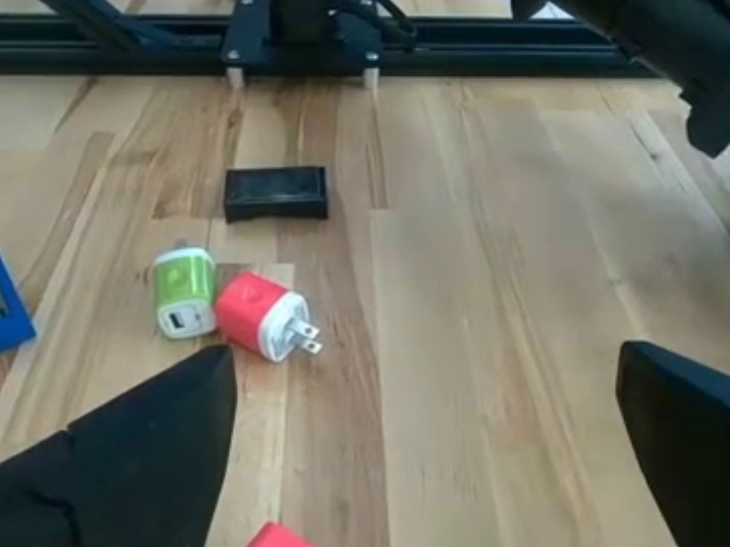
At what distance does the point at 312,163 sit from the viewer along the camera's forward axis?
1.428 ft

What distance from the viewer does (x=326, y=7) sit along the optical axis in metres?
0.502

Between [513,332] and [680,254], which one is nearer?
[513,332]

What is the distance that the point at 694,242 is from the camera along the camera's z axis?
1.266 ft

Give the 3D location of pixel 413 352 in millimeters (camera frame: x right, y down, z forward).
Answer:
(24, 39, 322)

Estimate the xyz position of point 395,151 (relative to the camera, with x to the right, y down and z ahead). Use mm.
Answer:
(21, -84, 447)

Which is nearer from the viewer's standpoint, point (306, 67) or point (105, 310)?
point (105, 310)

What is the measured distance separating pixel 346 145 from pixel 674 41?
21.6 centimetres

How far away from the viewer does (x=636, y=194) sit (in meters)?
0.419

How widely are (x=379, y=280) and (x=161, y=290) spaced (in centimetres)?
11.4

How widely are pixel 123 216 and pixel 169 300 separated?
108 millimetres

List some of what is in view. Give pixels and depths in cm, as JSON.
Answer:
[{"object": "black bar", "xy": [276, 192], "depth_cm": 38.9}, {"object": "green cube", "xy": [186, 288], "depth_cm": 31.1}, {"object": "red block", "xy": [254, 316], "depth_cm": 30.2}]

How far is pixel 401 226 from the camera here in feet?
1.283

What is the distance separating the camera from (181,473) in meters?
0.083

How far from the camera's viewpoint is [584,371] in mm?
315

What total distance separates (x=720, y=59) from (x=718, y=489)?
29.1 cm

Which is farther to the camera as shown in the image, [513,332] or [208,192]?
[208,192]

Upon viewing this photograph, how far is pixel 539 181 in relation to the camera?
426 mm
